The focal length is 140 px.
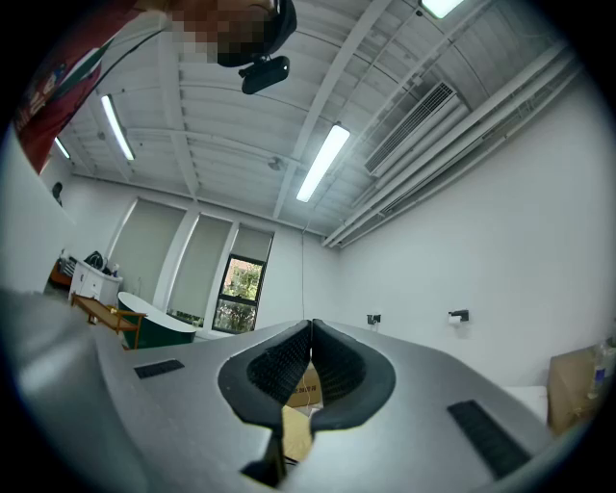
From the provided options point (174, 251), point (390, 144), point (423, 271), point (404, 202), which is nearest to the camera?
point (390, 144)

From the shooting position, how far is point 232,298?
2814mm

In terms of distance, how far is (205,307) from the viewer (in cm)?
249.0

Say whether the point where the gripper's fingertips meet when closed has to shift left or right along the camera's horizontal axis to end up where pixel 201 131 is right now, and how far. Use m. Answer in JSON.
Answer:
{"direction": "left", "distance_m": 1.656}

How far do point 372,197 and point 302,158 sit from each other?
4.227ft

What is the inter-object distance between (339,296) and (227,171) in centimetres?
351.2

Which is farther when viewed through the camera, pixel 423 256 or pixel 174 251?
pixel 174 251

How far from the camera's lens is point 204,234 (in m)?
2.922

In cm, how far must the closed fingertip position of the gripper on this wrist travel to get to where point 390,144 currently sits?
208.1

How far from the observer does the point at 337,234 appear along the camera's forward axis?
310.4 cm

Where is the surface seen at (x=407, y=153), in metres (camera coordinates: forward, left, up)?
(1.433, -1.229, 1.173)

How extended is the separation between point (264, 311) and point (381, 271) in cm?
240.7

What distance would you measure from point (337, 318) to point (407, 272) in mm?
1905

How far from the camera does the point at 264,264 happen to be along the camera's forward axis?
3281 mm

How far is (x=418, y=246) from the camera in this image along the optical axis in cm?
174.9

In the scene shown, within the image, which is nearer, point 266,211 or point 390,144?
point 390,144

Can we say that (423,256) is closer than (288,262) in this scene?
Yes

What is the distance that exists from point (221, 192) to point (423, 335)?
4.277 m

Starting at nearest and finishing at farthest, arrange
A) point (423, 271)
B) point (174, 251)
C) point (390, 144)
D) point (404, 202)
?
point (390, 144)
point (423, 271)
point (404, 202)
point (174, 251)

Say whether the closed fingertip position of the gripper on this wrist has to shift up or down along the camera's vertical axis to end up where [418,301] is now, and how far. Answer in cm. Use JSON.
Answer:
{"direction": "down", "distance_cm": 63.1}

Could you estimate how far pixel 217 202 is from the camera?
287.9cm

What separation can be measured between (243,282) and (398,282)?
2.985 metres

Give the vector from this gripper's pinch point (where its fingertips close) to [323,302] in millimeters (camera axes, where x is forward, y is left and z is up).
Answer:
(3141, -344, -1236)

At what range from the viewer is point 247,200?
3077mm

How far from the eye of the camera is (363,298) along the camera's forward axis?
2504mm

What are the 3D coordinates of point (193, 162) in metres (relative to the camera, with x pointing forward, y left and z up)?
(2.108, 2.193, 1.619)

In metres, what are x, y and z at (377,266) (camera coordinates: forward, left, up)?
(2.402, -1.197, -0.332)
